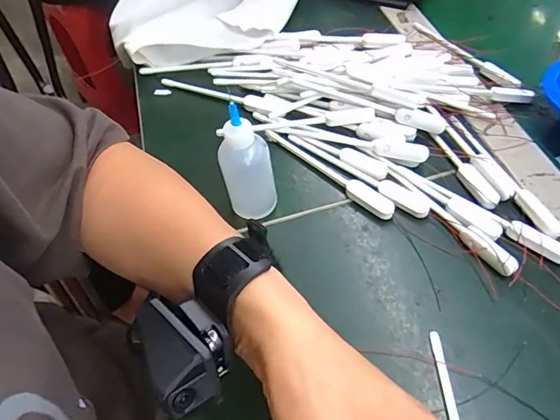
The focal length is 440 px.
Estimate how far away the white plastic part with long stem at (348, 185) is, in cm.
37.8
